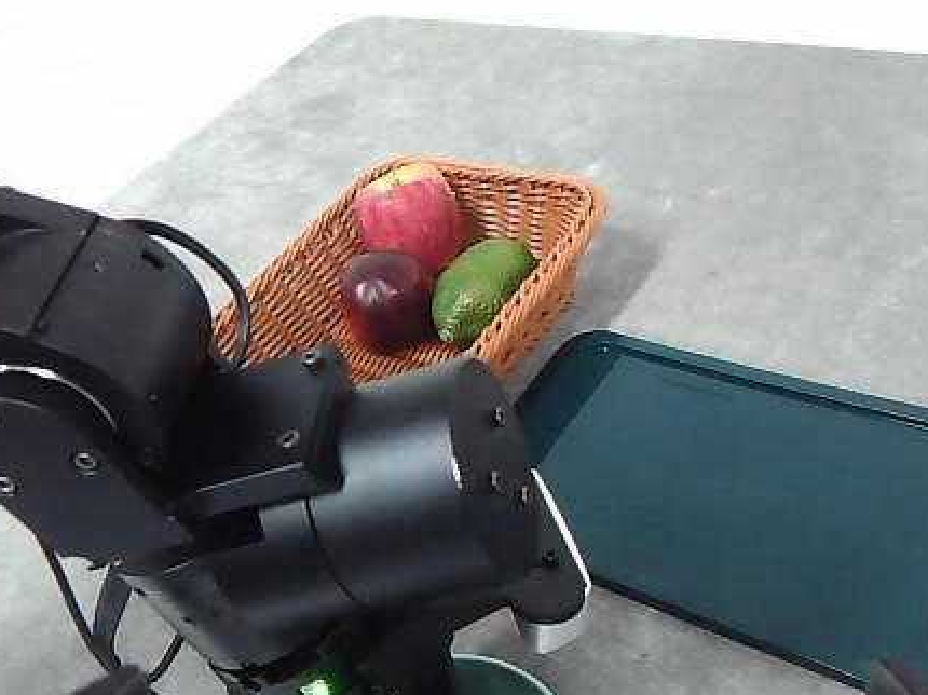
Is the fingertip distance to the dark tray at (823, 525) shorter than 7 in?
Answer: No.
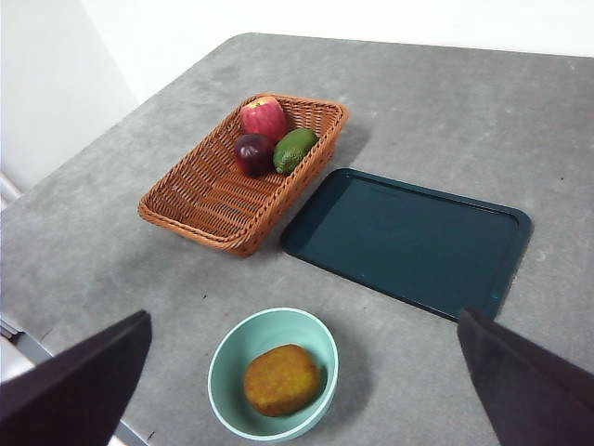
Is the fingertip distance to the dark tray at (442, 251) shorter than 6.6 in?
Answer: No.
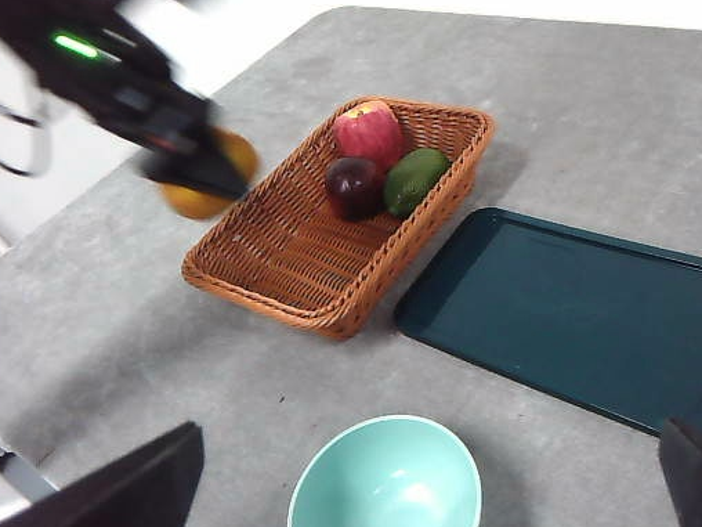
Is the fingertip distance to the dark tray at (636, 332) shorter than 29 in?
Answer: Yes.
